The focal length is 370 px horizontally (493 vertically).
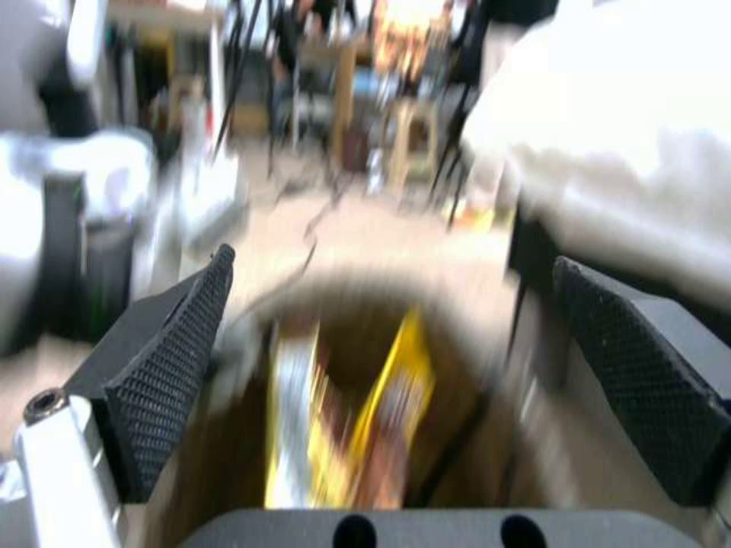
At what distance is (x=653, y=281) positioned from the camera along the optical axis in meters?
0.47

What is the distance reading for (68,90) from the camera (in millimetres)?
1300

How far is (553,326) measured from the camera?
0.69 m

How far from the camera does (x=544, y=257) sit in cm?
66.0

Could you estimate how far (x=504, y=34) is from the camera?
1574 mm

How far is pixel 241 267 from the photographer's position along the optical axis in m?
1.17

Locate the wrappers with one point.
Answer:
[396,404]
